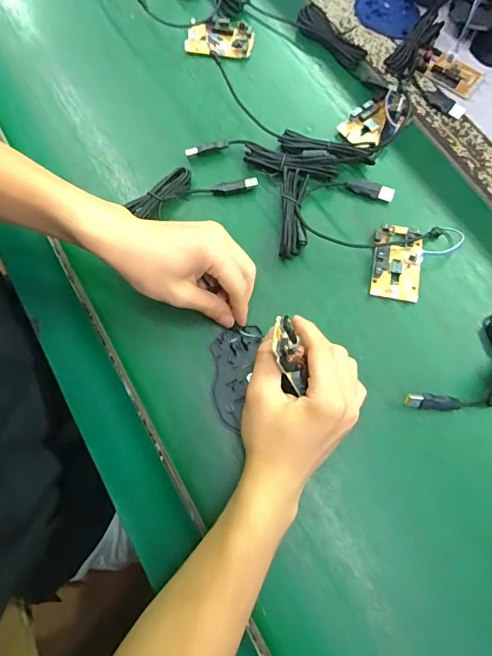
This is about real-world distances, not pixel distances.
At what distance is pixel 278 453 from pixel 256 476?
0.082 ft

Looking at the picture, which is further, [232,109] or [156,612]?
[232,109]

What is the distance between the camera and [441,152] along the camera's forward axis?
45.2 centimetres

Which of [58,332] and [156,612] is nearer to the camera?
[156,612]

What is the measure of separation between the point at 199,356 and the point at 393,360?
0.181 metres

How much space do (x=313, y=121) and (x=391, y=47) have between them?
0.466 ft

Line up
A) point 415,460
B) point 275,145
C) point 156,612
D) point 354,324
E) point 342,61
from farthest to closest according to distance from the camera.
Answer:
point 342,61, point 275,145, point 354,324, point 415,460, point 156,612

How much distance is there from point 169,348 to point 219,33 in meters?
0.392

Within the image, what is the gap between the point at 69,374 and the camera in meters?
0.380

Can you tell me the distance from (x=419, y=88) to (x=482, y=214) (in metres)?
0.167

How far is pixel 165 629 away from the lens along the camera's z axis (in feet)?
0.928

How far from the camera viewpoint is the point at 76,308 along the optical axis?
0.406 m

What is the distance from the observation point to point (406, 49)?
483mm

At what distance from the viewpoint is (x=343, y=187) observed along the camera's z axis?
0.436m

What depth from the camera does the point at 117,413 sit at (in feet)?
1.210

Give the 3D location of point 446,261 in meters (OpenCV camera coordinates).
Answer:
(0.200, -0.066, 0.412)

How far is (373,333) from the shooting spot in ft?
1.294

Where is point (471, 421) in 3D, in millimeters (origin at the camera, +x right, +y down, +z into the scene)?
(200, 83, 365)

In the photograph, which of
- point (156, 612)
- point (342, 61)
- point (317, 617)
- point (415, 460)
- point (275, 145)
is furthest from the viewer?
point (342, 61)

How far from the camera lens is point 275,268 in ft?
1.362

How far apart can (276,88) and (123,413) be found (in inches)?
15.85

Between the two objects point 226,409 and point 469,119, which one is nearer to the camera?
point 226,409

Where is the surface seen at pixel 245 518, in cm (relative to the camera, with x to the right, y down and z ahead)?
(-0.1, 13.6, 29.5)
